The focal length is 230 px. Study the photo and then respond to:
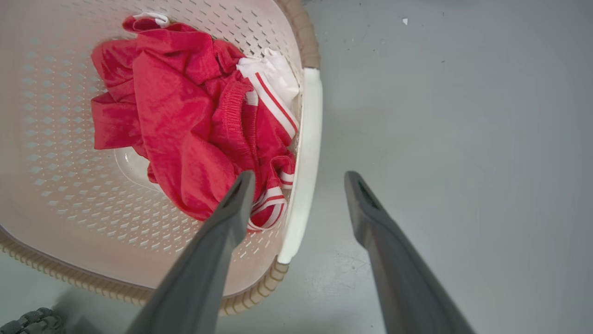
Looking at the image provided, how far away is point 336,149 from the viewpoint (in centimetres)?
31.3

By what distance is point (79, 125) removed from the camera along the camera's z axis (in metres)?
0.288

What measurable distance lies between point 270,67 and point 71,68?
24.3cm

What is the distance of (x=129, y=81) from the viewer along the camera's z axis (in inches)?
11.06

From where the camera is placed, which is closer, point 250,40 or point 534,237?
point 250,40

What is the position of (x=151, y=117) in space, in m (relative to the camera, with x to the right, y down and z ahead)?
(-0.163, -0.052, 0.258)

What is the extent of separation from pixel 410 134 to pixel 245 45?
23.1cm

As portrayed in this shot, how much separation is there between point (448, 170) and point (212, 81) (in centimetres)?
32.0

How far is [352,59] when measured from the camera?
0.943 ft

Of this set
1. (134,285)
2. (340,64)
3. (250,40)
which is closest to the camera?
(134,285)

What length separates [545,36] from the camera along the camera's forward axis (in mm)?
255

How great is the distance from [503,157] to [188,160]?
1.258 feet

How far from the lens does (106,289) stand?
0.169m

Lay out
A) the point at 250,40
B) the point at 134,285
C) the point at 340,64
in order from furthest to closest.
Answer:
the point at 340,64, the point at 250,40, the point at 134,285

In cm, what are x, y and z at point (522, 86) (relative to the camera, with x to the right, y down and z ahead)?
(28.3, -9.4, 27.0)

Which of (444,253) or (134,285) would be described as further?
(444,253)

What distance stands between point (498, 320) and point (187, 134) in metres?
0.512

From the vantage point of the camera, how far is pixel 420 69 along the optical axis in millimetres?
280

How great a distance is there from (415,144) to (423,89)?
0.225 feet

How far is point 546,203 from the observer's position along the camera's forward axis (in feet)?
0.953

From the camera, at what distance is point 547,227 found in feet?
0.972

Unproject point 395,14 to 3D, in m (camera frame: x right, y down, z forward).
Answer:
(0.123, -0.180, 0.271)

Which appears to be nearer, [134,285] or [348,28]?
[134,285]
